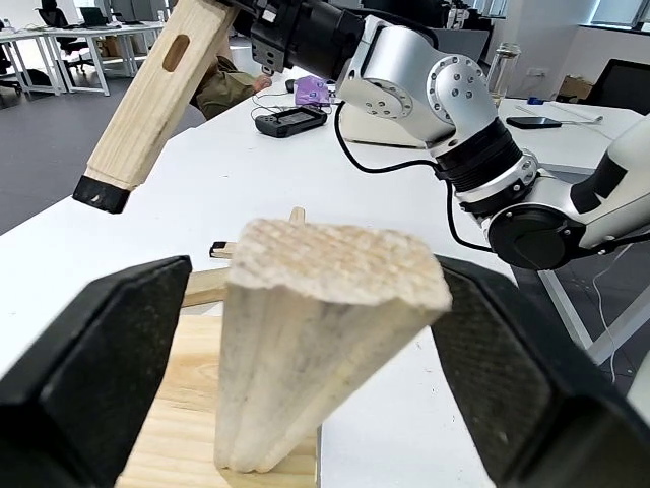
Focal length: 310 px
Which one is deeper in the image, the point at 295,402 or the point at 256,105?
the point at 256,105

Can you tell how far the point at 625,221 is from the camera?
~25.4 cm

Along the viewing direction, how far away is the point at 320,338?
~6.8 cm

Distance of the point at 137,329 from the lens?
~6.9 cm

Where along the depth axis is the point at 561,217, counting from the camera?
~27.7 cm

